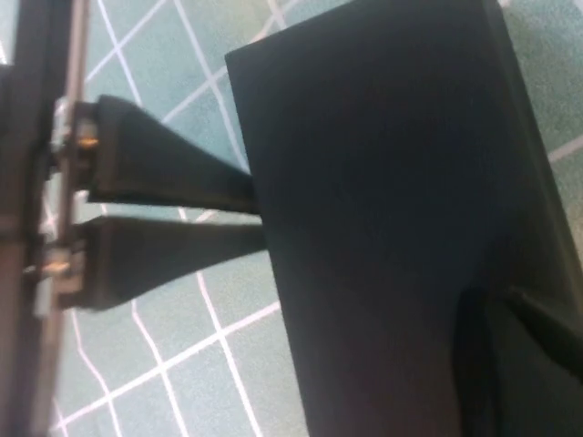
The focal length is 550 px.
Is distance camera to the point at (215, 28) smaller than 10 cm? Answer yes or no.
no
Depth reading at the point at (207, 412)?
24.3 cm
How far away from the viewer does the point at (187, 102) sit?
23.3 cm
